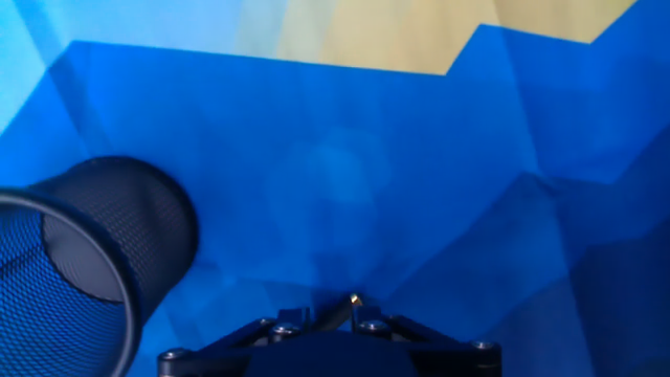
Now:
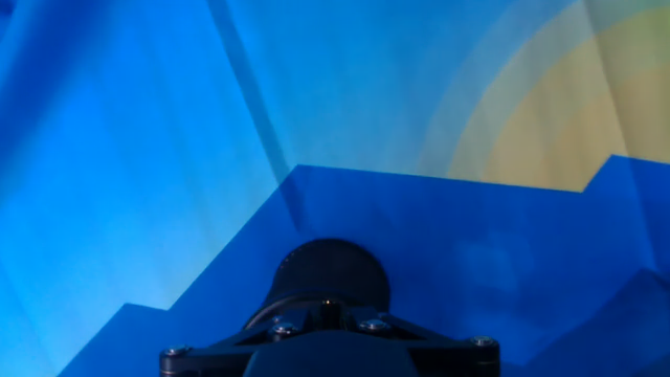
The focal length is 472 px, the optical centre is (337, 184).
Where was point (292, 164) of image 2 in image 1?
[65, 41]
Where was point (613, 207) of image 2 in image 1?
[486, 94]
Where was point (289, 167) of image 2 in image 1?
[61, 44]
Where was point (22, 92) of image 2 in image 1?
out of view
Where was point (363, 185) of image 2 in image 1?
[165, 69]
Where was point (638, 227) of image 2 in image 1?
[516, 120]
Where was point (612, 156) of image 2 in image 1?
[482, 26]
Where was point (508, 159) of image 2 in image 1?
[352, 31]
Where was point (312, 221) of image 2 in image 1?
[98, 120]
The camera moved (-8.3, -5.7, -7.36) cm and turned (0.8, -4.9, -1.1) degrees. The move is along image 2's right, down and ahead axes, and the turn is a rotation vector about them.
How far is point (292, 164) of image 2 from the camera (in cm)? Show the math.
Match in image 1: (65, 41)
Lens distortion: small
Without the rotation = (65, 41) rotated by (-0.8, 4.9, 1.1) degrees = (120, 50)
Shift in x = 120 - 292 = -172 px
Pixels from centre = 120 - 337 = -217 px
Depth = (focal length * move right - pixels from centre * move ahead) / shift = (472 * (-8.3) - (-217) * (-7.36)) / (-172) = (-3917.6 - 1597.12) / (-172) = -5514.72 / (-172) = 32.1 cm
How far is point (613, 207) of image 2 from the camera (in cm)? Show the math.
Match in image 1: (486, 94)
Lens distortion: small
Without the rotation = (486, 94) rotated by (-0.8, 4.9, 1.1) degrees = (533, 101)
Shift in y = 101 - 207 = -106 px
Pixels from centre = 101 - 184 = -83 px
Depth = (focal length * move down - pixels from centre * move ahead) / shift = (472 * (-5.7) - (-83) * (-7.36)) / (-106) = (-2690.4 - 610.88) / (-106) = -3301.28 / (-106) = 31.1 cm
